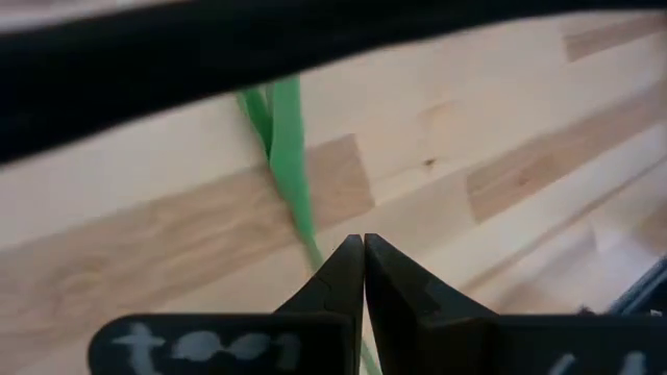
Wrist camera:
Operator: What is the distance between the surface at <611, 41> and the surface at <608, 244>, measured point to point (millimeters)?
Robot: ~194 mm.
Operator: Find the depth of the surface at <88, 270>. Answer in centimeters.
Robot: ~14.3 cm.
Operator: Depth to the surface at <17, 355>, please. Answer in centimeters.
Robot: ~13.3 cm.
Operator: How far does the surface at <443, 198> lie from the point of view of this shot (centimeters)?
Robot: ~22.8 cm.
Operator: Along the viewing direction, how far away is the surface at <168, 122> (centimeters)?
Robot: ~15.6 cm.
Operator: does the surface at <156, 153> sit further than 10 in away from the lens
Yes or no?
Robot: No.
